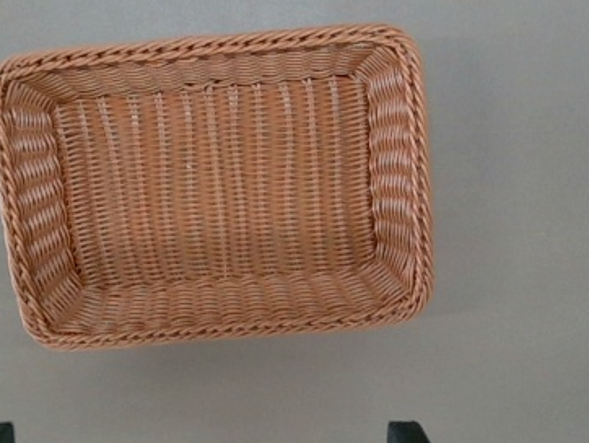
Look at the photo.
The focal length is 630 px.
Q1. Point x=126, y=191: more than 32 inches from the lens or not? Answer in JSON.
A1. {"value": false}

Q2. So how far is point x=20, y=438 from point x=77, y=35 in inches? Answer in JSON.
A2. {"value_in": 15.1}

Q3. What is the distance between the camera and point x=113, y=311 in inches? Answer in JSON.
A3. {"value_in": 21.2}

